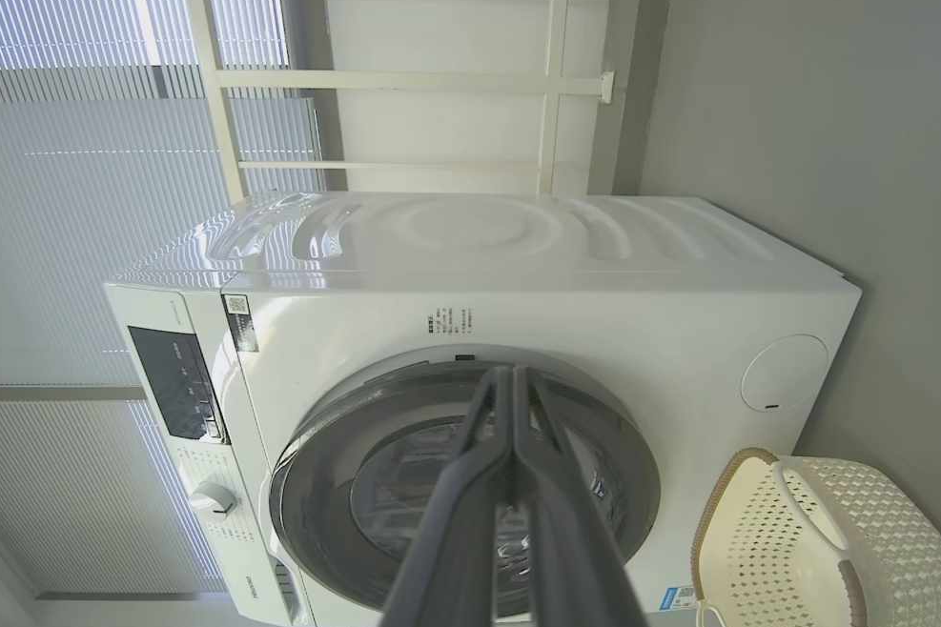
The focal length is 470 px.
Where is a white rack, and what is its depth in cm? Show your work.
Pixel: (550, 83)
Edges: (203, 83), (562, 72)
Apparent size = √((562 − 203)² + (83 − 72)²) = 359 px
Real size ≈ 75.8 cm
Distance from the camera = focal length × real size / apparent size = 470 × 75.8 / 359 = 99.2 cm
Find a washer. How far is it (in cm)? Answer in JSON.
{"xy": [321, 318], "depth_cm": 44.1}
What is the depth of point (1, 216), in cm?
123.8
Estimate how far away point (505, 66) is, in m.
1.047
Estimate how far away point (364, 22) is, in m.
0.998
